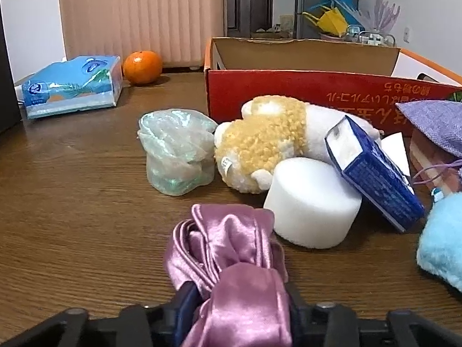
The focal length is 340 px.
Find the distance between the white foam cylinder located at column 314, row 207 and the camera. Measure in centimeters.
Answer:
Approx. 20 cm.
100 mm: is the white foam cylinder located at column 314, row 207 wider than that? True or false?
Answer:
False.
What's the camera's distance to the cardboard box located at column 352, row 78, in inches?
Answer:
Approx. 12 in.
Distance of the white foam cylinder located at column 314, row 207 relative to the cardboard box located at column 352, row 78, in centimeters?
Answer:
Approx. 18 cm.
